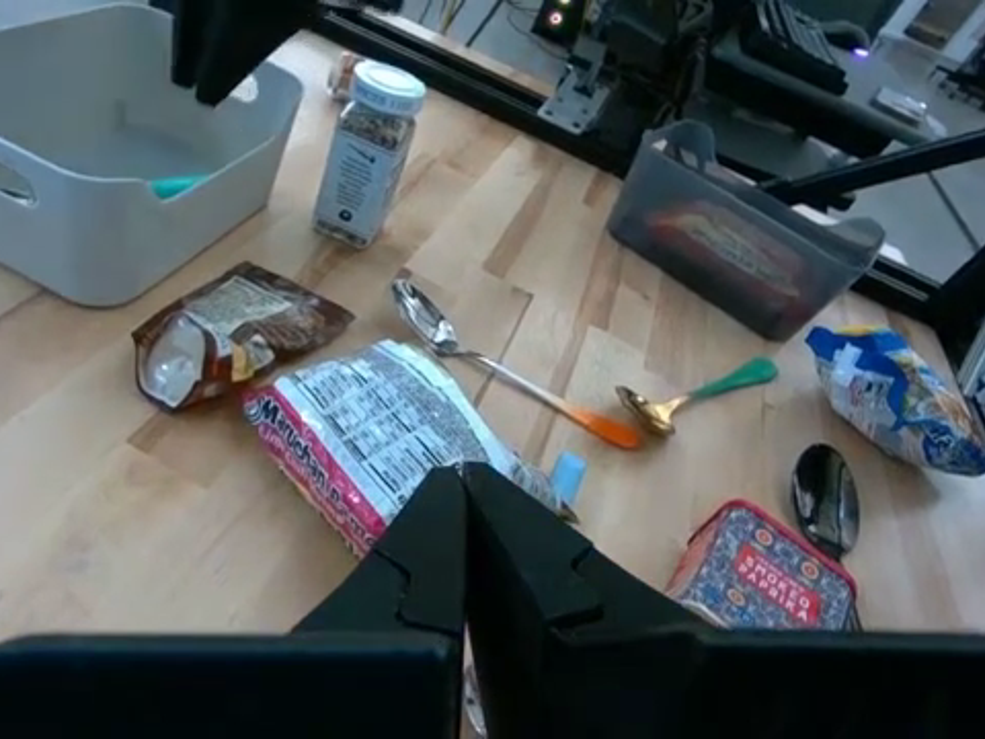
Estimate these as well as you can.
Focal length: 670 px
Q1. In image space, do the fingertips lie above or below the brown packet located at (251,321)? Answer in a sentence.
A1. In the frame, the fingertips are below the brown packet located at (251,321).

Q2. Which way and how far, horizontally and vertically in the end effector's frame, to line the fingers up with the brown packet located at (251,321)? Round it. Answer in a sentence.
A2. The in-plane displacement from the gripper axis to the brown packet located at (251,321) amounts to 9 cm to the left and 4 cm down.

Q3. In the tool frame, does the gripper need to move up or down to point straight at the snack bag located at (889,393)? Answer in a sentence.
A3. To aim directly at the snack bag located at (889,393), the end effector must shift, in its own frame, down.

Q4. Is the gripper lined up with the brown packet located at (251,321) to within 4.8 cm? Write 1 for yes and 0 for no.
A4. 0

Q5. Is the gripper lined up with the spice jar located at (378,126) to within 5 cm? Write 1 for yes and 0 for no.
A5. 0

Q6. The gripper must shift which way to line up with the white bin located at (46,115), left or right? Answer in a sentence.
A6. To grasp the white bin located at (46,115), the jaws have to slide left.

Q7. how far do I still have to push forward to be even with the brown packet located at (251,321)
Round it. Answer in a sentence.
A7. The axial distance from the jaws to the brown packet located at (251,321) is 24 cm.

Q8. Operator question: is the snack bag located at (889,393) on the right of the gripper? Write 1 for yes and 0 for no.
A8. 1

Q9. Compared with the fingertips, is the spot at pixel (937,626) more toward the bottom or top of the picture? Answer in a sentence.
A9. The spot at pixel (937,626) is nearer the bottom of the picture than the fingertips.

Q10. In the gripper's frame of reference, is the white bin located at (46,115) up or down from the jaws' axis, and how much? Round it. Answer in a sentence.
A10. The up/down offset of the white bin located at (46,115) from the tool axis, in the gripper's own frame, is 7 cm up.

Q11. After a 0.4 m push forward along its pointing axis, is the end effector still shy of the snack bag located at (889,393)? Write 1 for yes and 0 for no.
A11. 0

